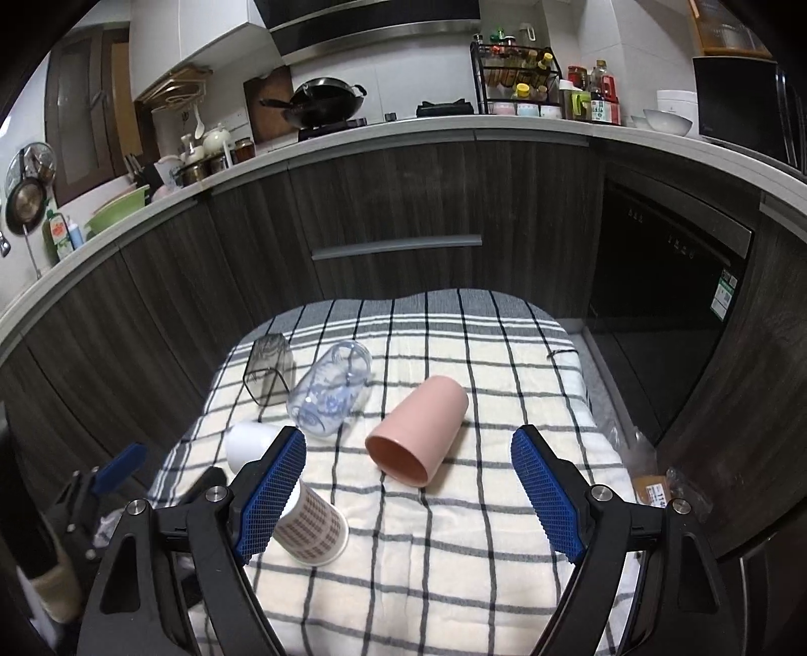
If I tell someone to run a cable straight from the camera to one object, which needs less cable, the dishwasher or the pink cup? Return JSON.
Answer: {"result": "the pink cup"}
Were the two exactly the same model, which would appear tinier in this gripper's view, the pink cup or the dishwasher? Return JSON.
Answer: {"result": "the dishwasher"}
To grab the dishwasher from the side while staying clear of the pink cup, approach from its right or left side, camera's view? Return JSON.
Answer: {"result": "right"}
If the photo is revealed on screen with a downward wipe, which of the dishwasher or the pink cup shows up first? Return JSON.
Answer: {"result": "the dishwasher"}
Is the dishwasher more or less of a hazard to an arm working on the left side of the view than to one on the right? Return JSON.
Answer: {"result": "less"}
